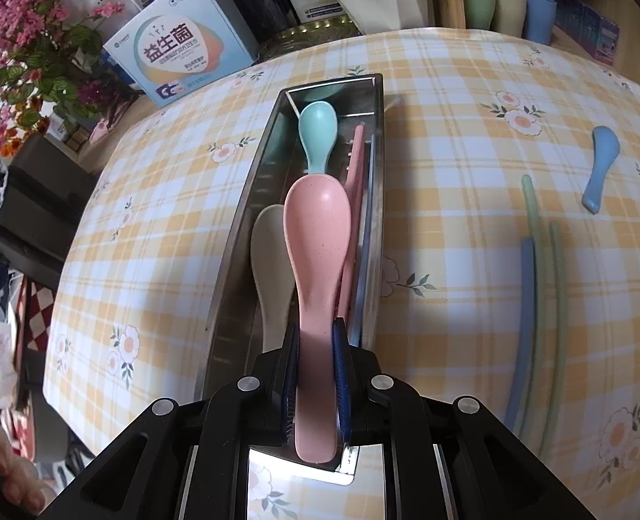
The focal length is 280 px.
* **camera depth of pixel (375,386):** 7.5 cm.
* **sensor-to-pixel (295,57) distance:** 33.5 cm.
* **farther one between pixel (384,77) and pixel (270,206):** Pixel (384,77).
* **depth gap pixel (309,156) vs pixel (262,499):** 8.0 cm.
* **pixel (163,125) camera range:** 38.3 cm.
